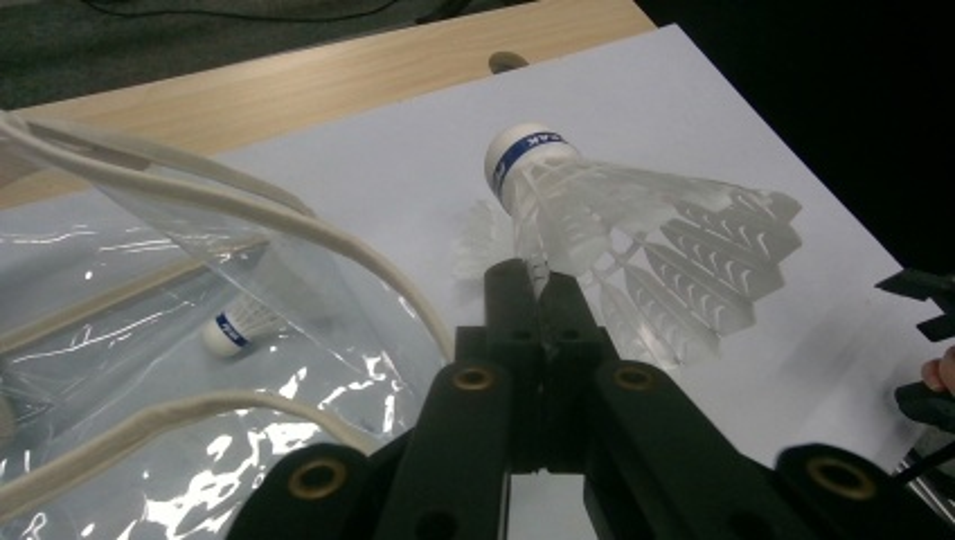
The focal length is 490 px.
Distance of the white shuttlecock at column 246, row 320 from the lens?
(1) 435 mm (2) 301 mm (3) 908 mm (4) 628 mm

2

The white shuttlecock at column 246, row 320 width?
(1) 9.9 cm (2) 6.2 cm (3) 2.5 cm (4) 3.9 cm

3

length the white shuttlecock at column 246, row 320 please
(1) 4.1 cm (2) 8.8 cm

1

